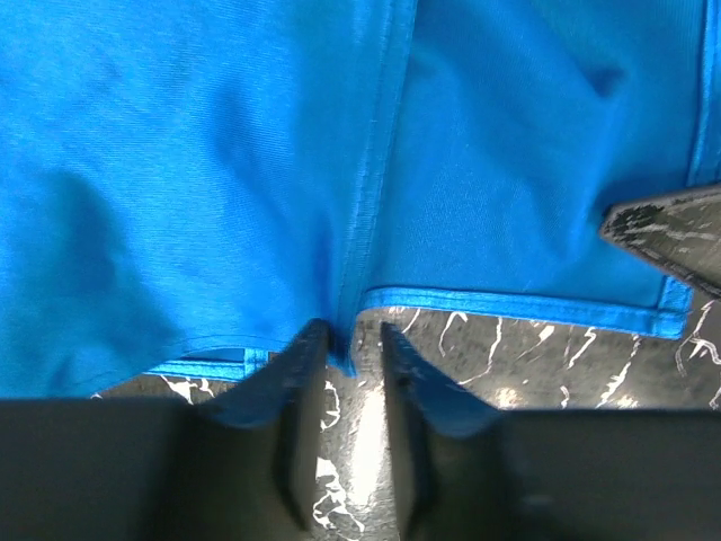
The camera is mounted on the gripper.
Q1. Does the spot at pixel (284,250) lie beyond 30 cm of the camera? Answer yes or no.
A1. No

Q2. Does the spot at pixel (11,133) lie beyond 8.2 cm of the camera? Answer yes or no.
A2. Yes

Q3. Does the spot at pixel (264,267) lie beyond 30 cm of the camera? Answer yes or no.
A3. No

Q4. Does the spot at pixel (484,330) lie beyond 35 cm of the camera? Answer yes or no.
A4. No

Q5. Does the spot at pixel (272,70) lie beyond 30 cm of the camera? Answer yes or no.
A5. No

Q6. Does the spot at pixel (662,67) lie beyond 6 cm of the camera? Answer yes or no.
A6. Yes

